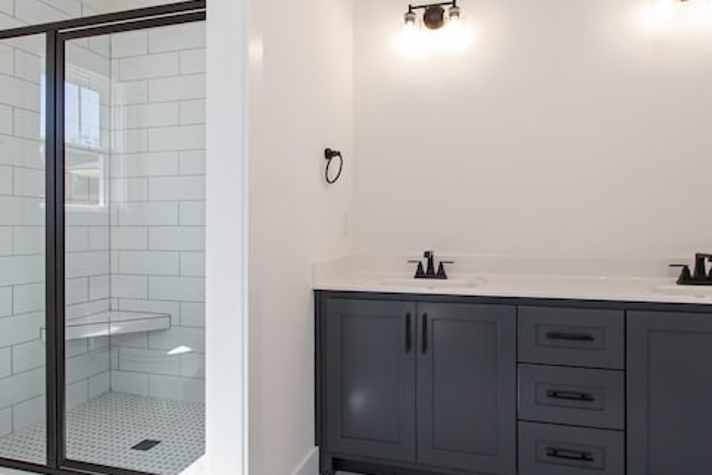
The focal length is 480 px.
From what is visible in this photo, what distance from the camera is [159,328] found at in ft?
8.89

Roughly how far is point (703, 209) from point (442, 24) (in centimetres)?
152

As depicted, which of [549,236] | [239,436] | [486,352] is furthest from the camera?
[549,236]

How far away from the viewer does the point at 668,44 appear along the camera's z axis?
2.18 meters

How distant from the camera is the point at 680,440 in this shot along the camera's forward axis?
5.75 ft

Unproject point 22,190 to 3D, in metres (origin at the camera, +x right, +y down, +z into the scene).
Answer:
(-1.63, -0.23, 2.35)

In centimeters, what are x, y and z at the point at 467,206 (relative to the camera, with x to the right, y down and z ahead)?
(58, -16, 248)

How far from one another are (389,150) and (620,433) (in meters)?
1.64

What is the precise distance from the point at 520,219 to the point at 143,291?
2.10 metres

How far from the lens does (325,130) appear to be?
224 cm

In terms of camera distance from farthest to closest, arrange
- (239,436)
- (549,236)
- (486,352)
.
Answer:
(549,236) > (486,352) > (239,436)

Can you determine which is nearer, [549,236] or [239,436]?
[239,436]

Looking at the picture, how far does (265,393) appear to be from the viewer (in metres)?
1.69

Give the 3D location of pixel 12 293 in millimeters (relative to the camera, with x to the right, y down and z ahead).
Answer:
(-1668, 268, 2353)

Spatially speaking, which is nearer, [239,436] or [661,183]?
[239,436]

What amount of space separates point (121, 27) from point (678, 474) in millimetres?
2653

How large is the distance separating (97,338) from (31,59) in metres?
1.45

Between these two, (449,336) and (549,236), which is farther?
(549,236)

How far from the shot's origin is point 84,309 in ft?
8.22

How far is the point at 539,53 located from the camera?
2349mm

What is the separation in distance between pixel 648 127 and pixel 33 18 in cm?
314

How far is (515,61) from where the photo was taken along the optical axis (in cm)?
238

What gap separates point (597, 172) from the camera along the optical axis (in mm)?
2295
